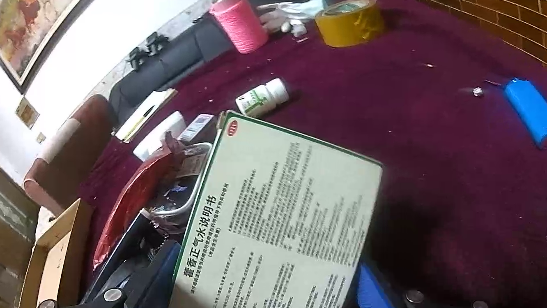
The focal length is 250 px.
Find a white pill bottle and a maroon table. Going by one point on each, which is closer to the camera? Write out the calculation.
White pill bottle: at (262, 96), depth ≈ 29.2 cm
Maroon table: at (451, 139), depth ≈ 15.5 cm
Comparison: 15.5 < 29.2
Answer: maroon table
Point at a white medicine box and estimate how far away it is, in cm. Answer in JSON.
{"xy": [279, 242], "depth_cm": 9.8}
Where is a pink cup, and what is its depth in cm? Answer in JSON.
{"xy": [240, 24], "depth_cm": 49.4}
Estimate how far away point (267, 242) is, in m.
0.098
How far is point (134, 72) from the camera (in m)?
1.495
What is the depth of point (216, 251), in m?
0.096
